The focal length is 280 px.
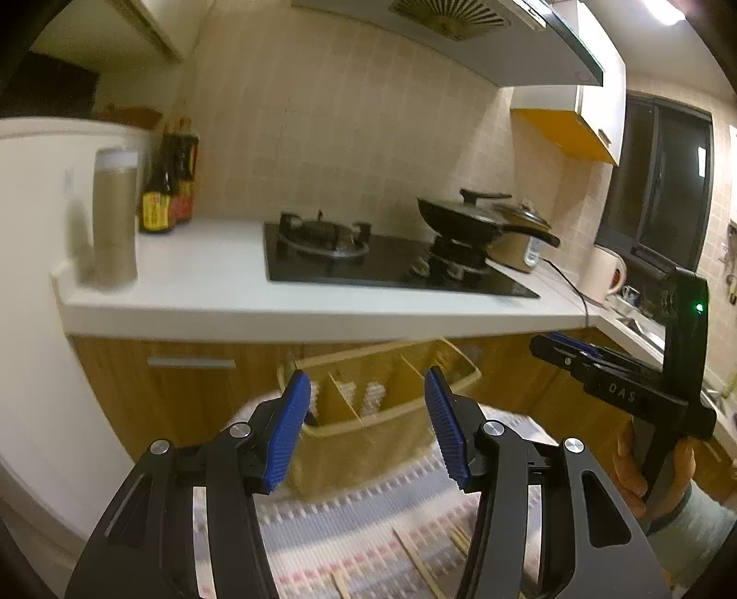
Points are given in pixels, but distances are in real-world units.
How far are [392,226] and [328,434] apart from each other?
2.978 feet

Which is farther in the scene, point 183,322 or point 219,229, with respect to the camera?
point 219,229

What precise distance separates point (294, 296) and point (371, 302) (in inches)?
4.64

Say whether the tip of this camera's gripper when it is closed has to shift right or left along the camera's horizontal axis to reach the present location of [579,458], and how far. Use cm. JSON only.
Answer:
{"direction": "right", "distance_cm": 5.8}

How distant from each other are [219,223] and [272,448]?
0.755m

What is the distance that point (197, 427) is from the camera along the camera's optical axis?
0.401m

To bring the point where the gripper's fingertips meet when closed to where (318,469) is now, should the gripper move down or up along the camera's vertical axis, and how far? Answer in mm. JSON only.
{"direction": "down", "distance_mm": 101}

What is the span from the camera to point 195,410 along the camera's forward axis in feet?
1.269

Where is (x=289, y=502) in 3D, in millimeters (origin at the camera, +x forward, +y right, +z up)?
(232, -80, -202)

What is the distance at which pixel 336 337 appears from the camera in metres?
0.402

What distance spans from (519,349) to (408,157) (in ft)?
2.345

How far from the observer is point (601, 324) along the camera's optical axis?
2.545 feet

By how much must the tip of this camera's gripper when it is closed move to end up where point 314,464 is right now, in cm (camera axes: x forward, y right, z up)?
(6.7, -4.3, -9.2)

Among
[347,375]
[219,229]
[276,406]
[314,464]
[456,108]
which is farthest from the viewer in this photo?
[456,108]

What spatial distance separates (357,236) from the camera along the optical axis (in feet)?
2.283

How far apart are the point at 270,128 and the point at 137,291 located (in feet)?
2.112

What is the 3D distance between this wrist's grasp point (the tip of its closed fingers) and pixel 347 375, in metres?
0.134

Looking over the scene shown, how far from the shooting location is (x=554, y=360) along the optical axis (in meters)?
0.180

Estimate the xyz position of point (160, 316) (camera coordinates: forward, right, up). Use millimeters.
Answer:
(289, -263, -14)

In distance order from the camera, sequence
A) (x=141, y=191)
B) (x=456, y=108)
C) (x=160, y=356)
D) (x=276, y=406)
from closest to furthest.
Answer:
(x=276, y=406) < (x=160, y=356) < (x=141, y=191) < (x=456, y=108)

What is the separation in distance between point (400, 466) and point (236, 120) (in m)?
0.912

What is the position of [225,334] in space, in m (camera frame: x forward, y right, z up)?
(0.336, -0.186, -0.038)

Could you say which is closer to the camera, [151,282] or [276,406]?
[276,406]

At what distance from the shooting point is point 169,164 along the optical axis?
47.5 centimetres

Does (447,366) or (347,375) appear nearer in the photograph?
(347,375)

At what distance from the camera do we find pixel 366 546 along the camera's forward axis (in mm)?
204

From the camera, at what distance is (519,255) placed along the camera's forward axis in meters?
0.958
